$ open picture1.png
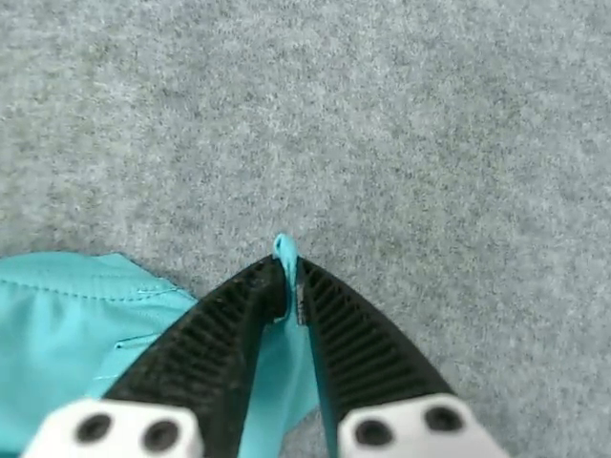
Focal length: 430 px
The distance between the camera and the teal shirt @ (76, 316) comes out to 6.0 inches.
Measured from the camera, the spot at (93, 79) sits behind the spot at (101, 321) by 1.0 inches.
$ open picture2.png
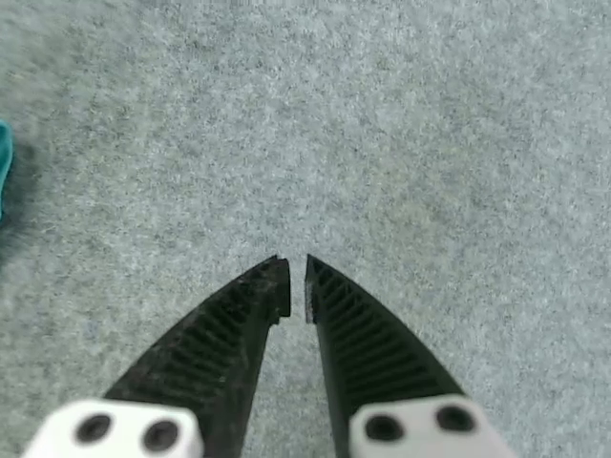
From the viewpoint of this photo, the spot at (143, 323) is 9.2 inches away.
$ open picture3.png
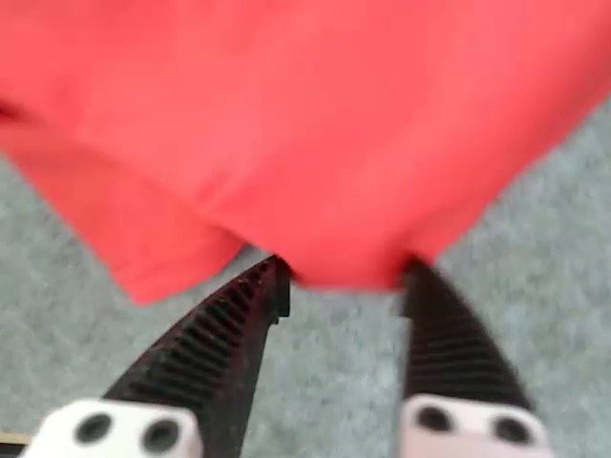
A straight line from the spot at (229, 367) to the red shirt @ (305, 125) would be 3.3 inches long.
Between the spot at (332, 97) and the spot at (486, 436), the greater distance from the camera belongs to the spot at (332, 97).
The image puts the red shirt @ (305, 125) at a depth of 5.7 inches.
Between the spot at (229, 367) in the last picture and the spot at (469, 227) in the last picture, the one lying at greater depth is the spot at (469, 227) in the last picture.
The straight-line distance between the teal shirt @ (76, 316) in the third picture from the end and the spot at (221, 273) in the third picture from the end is 2.1 inches.
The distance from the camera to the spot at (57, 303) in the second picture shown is 8.7 inches.
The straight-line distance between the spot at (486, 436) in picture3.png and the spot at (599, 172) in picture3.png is 4.8 inches.
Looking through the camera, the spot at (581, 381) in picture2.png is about 13.0 inches away.
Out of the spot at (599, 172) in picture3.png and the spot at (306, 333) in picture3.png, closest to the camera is the spot at (599, 172) in picture3.png.
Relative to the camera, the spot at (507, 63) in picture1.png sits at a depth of 8.8 inches.
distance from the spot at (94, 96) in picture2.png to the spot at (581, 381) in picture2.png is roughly 15.1 inches
